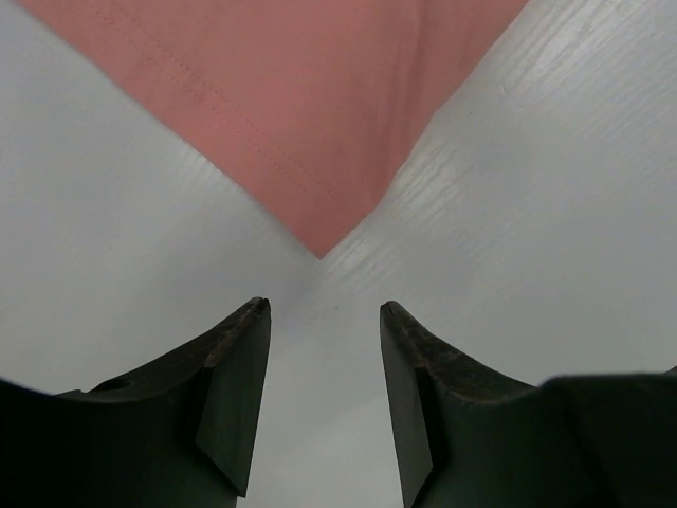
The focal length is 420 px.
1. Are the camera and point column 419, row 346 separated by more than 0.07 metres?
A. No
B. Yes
B
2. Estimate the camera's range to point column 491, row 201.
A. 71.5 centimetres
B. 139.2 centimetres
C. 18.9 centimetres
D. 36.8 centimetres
C
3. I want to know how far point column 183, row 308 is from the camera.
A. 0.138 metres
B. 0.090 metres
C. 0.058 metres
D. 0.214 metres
D
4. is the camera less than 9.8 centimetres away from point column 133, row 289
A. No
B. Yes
A
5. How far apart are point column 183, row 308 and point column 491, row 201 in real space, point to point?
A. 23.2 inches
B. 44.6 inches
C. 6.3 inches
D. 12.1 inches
C
